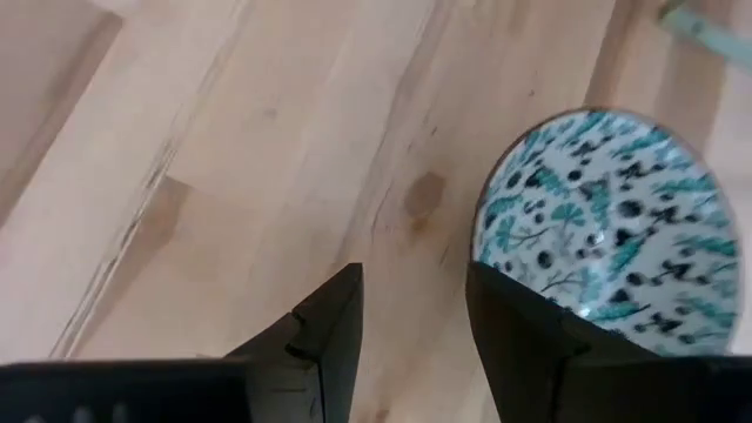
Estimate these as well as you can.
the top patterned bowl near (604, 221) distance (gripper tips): 12.1 cm
